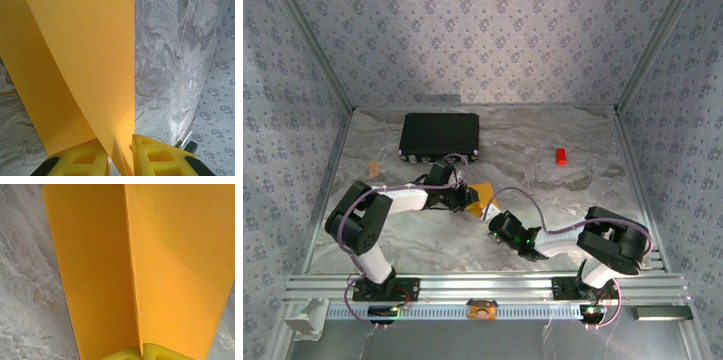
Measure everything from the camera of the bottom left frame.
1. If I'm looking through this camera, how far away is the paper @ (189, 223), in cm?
13.2cm, roughly.
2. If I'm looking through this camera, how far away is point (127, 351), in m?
0.087m, roughly.
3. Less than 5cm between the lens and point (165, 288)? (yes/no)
No.
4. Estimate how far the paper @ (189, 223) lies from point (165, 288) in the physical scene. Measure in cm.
approx 3.5cm
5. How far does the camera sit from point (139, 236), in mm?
About 122mm from the camera.
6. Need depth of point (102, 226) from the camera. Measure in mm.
I'd say 122mm.
